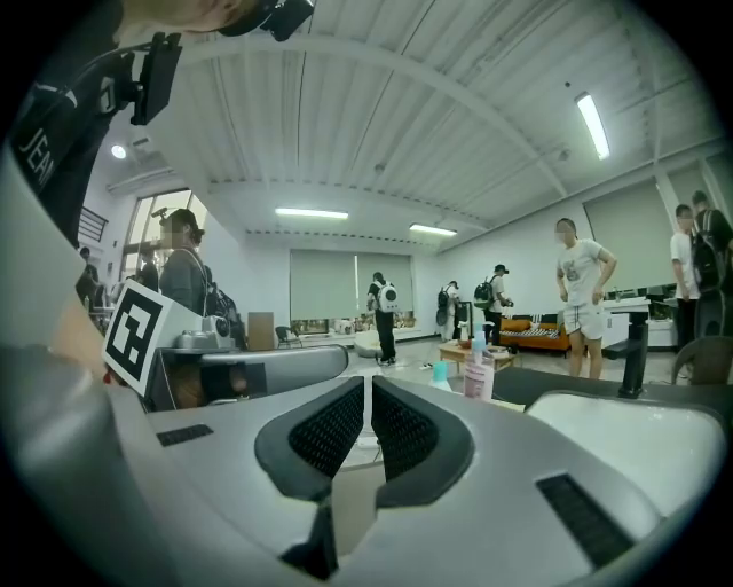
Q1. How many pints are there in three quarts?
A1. There are six pints in three quarts.

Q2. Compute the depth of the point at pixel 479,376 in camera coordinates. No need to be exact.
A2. 0.3 m

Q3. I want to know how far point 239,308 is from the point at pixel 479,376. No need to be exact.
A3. 4.4 m

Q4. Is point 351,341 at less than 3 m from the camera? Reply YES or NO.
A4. NO

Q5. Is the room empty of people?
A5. No, several people are there.

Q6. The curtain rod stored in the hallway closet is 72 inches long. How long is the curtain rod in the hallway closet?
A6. 72 inches

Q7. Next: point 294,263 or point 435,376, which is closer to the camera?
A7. Point 435,376

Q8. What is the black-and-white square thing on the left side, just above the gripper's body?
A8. A printed marker tag

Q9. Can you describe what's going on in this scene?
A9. A gripper is in the foreground of a wide, fisheye view of a bright white room with a ribbed ceiling. Several people are standing around, many of them wearing backpacks, with tables, a sofa and window blinds behind them.

